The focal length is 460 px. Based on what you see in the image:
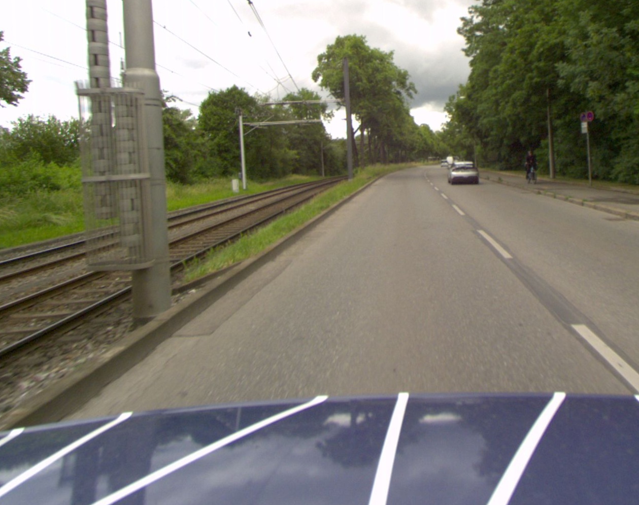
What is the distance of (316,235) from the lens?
1110 centimetres

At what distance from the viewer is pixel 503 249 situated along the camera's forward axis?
860 centimetres

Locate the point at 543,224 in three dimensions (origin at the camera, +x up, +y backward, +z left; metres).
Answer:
(0.67, -11.60, -6.04)

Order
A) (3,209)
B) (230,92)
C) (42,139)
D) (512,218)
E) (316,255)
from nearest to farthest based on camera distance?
(316,255) < (512,218) < (3,209) < (42,139) < (230,92)

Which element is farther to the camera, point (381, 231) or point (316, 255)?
point (381, 231)

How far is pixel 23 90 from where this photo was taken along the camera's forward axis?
22796 millimetres

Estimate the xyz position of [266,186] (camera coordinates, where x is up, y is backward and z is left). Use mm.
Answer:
(7022, -49433, 5065)

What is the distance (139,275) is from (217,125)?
4718cm

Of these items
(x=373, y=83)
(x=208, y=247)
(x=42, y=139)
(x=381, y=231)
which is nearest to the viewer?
(x=381, y=231)

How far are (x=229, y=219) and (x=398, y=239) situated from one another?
12.2 m

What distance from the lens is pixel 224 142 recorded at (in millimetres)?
49657

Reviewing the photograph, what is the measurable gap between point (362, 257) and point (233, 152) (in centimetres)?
4580

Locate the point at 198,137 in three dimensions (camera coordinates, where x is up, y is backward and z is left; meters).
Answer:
(12.32, -51.01, 12.40)

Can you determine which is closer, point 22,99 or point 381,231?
point 381,231

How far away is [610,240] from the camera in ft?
29.0

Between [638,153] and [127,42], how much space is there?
54.1ft

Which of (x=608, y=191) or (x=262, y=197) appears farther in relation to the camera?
(x=262, y=197)

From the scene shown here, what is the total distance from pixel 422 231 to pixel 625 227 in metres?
5.02

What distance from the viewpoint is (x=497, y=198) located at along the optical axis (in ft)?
64.5

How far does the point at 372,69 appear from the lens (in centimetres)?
4043

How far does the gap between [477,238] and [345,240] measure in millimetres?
2946

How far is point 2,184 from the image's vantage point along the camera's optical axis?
2368 centimetres

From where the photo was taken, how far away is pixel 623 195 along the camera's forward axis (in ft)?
50.5
